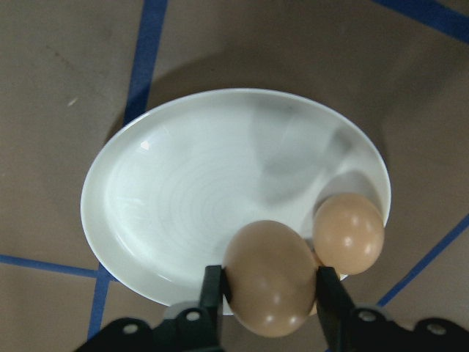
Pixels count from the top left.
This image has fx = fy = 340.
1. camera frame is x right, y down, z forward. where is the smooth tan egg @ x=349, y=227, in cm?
[6.3, 2.9, 19.3]
